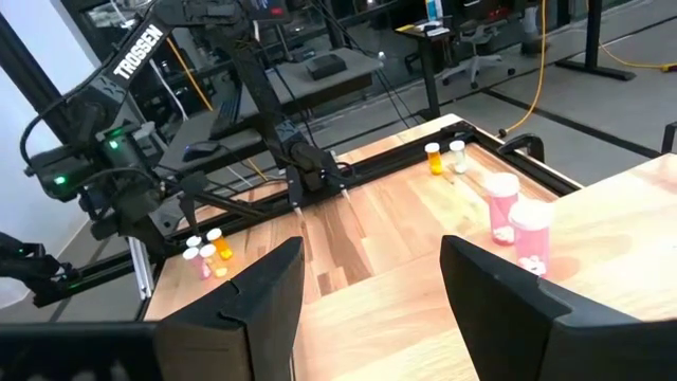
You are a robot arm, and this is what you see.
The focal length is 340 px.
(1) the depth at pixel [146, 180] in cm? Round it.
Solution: ~51 cm
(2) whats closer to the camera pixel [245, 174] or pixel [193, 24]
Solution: pixel [193, 24]
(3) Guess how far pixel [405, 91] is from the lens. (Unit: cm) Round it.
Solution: ~374 cm
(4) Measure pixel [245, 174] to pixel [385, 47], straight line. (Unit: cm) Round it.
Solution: ~306 cm
